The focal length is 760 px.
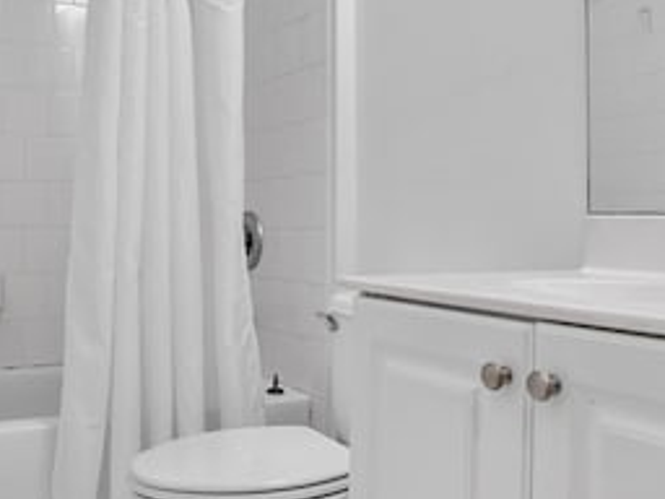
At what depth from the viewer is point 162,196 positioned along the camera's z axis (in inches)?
67.2

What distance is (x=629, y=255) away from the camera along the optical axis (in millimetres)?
1379

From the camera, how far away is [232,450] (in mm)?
1499

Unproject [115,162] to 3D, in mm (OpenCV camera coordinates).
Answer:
(-495, -197, 1652)

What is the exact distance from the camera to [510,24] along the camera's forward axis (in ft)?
5.12

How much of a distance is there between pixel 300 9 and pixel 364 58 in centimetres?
29

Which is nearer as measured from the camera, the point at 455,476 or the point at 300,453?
the point at 455,476

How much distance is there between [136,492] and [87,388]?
0.35 m

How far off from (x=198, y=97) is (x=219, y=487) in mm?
971

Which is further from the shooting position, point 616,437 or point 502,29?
point 502,29

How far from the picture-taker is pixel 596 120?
57.1 inches

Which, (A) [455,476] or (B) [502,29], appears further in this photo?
(B) [502,29]

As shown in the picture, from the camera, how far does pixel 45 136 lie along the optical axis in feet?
7.62

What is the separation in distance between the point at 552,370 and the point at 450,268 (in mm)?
799

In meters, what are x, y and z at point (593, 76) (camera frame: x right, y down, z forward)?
(0.46, -0.32, 1.45)

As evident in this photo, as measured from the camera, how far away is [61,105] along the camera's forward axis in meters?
2.35

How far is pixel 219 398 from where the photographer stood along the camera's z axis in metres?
1.83

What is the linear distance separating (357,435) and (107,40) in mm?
1050

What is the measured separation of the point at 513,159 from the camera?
157 cm

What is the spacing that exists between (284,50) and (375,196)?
1.78 feet

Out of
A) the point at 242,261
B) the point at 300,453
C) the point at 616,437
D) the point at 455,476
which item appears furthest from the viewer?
the point at 242,261

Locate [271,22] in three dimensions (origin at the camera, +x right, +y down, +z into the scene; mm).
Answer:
(-184, -653, 2152)

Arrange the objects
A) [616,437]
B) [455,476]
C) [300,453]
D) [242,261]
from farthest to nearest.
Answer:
[242,261]
[300,453]
[455,476]
[616,437]
